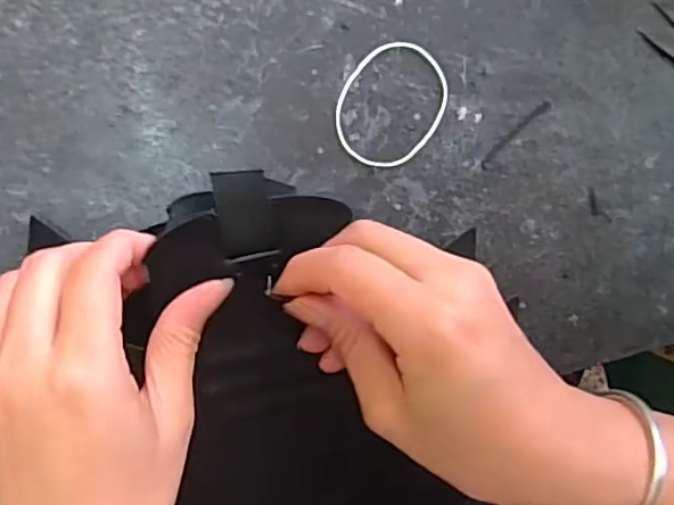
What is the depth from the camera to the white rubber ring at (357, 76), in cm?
32.2
